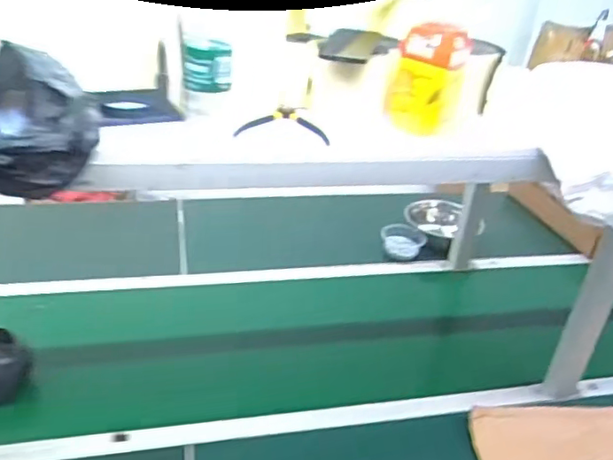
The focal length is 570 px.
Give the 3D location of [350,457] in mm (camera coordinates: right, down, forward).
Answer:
(75, 391, 980)

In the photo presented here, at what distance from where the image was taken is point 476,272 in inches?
60.68

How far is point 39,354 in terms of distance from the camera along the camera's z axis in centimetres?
112.5

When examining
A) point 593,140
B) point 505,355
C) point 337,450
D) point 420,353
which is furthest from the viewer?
point 420,353

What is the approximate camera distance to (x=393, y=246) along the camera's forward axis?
140.6 cm

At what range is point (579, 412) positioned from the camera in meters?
1.039

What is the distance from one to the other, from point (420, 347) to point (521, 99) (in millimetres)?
963

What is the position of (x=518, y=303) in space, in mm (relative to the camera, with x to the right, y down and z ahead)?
(551, 192, 1486)

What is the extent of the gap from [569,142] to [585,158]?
0.051m

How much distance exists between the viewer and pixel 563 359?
1.022 meters

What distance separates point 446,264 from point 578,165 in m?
0.647

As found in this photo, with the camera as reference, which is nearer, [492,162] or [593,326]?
[492,162]

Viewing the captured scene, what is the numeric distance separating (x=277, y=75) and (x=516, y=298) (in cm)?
95.8

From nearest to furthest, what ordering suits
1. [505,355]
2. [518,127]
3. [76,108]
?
[76,108] < [518,127] < [505,355]

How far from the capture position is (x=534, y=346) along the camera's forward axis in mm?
1489

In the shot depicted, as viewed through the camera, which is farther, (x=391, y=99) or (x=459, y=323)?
(x=459, y=323)

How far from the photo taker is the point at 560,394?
1.040m

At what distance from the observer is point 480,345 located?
160.5cm

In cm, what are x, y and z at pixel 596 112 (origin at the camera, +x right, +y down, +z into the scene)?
(42.7, -17.3, 84.1)

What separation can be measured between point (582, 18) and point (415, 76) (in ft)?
1.944

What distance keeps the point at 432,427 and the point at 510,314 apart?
72.3 cm

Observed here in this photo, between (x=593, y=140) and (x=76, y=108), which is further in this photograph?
(x=593, y=140)

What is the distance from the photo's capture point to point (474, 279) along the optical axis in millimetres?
1551
